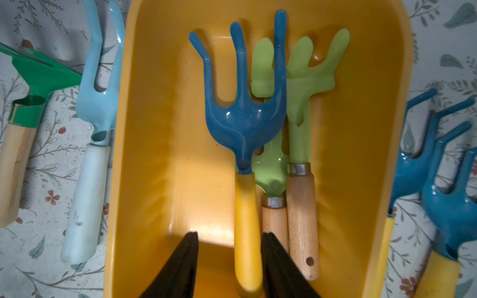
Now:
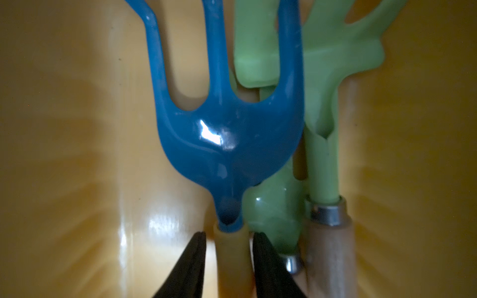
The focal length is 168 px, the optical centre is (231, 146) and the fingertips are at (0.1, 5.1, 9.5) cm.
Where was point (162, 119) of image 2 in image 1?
[208, 111]
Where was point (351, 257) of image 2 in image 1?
[311, 193]
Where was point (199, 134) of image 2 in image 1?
[228, 120]
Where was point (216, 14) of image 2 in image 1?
[242, 59]
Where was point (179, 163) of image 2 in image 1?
[216, 135]
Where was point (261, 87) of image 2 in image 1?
[264, 97]
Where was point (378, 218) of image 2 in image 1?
[331, 178]
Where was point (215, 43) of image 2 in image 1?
[241, 73]
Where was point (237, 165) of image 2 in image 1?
[249, 138]
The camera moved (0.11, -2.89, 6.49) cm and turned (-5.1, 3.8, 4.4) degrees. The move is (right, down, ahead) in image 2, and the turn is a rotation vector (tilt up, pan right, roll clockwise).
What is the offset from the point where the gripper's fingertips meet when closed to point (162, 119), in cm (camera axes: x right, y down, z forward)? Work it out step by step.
Match in image 1: (208, 111)
Lens distortion: small
Without the rotation = (208, 111) rotated by (5.1, -3.8, -4.4) degrees = (193, 97)
Parallax in x = 193 − 162 = 31 px
Pixels from centre = 193 − 231 = -38 px
Depth = (focal length × move right − pixels from centre × move ahead) / parallax = (168 × 0.11 − (-38) × 6.49) / 31 = (18.48 − (-246.62)) / 31 = 265.1 / 31 = 8.6 cm
Right of the camera = (x − centre x) × depth / focal length = (162 − 231) × 8.6 / 168 = -3.5 cm
Down from the camera = (y − centre y) × depth / focal length = (119 − 146) × 8.6 / 168 = -1.4 cm
Offset = (right, down, depth) − fingertips = (-3.5, -1.4, 8.6) − (0.1, 5.1, 9.5) = (-3.6, -6.5, -0.9) cm
Between the fingers? no
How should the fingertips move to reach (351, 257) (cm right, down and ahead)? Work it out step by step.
Match in image 1: (311, 193)
Lens distortion: small
Without the rotation = (311, 193) rotated by (5.1, -3.8, -4.4) degrees = (299, 171)
Parallax in y = 171 − 257 = -86 px
Pixels from centre = 171 − 146 = 25 px
Depth = (focal length × move down − pixels from centre × move ahead) / parallax = (168 × (-2.89) − 25 × 6.49) / (-86) = (-485.52 − 162.25) / (-86) = -647.77 / (-86) = 7.5 cm
Right of the camera ≈ 5.4 cm
Down from the camera ≈ 4.6 cm
Offset = (right, down, depth) − fingertips = (5.4, 4.6, 7.5) − (0.1, 5.1, 9.5) = (5.3, -0.5, -2.0) cm
Between the fingers? no
